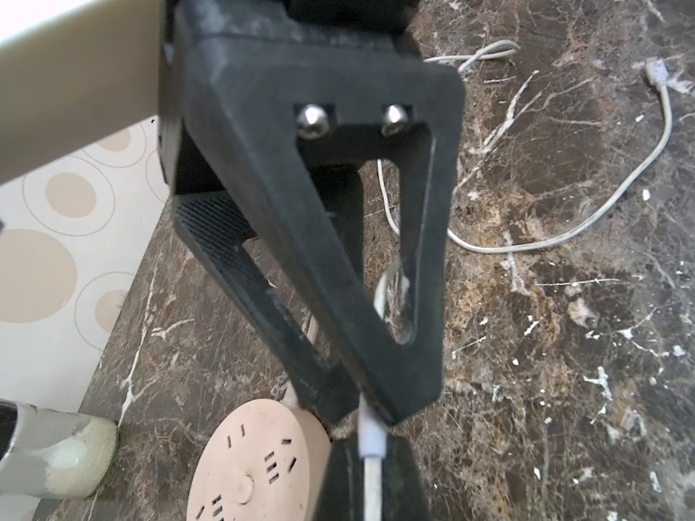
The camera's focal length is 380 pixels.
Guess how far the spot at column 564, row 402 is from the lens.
Close to 0.192 m.
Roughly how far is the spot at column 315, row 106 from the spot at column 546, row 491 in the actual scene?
Roughly 0.199 m in a straight line.
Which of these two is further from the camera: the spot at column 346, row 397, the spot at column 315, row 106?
My answer is the spot at column 346, row 397.
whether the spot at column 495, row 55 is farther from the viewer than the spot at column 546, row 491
Yes.
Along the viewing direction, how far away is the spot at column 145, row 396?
That's 0.394 m.
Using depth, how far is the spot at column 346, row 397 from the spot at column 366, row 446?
About 0.033 m, straight-line.
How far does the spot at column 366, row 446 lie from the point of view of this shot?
Roughly 0.087 m from the viewpoint.
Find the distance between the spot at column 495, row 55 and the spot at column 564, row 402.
Somewhere around 0.280 m.
